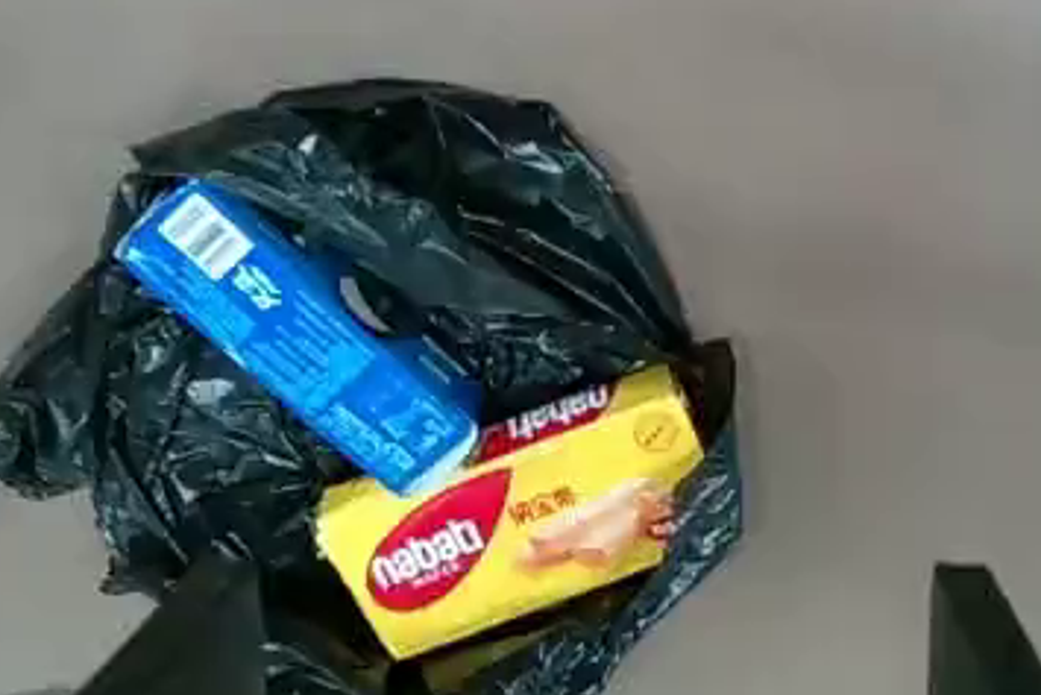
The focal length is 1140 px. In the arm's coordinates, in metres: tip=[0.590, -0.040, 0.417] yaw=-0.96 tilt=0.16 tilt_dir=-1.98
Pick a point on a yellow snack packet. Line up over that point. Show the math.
Yellow snack packet: pixel (555, 511)
Going straight down, the gripper lands at: (585, 94)
Offset right in the image: about -0.021 m
Offset up in the image: about -0.211 m
Image right, in the arm's axes = (cos(yaw), sin(yaw)) = (cos(-0.96), sin(-0.96)) = (0.574, -0.819)
Image up, in the arm's axes = (-sin(yaw), cos(yaw)) = (0.819, 0.574)
Move = offset right * image right + offset up * image up = -0.021 * (0.574, -0.819) + (-0.211) * (0.819, 0.574) = (-0.185, -0.104) m
Goal = tip + move = (0.590, -0.040) + (-0.185, -0.104) = (0.405, -0.144) m
Distance to move = sqrt((-0.185)^2 + (-0.104)^2) = 0.212 m
Lined up already (within 0.02 m)? 0.212 >= 0.02, so no
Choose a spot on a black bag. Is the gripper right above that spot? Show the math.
Black bag: pixel (491, 238)
Going straight down, the gripper lands at: (585, 94)
Offset right in the image: about -0.046 m
Offset up in the image: about -0.062 m
Image right, in the arm's axes = (cos(yaw), sin(yaw)) = (cos(-0.96), sin(-0.96)) = (0.574, -0.819)
Image up, in the arm's axes = (-sin(yaw), cos(yaw)) = (0.819, 0.574)
Move = offset right * image right + offset up * image up = -0.046 * (0.574, -0.819) + (-0.062) * (0.819, 0.574) = (-0.077, 0.002) m
Goal = tip + move = (0.590, -0.040) + (-0.077, 0.002) = (0.513, -0.038) m
Distance to move = sqrt((-0.077)^2 + 0.002^2) = 0.077 m
Lined up (within 0.02 m)? 0.077 >= 0.02, so no
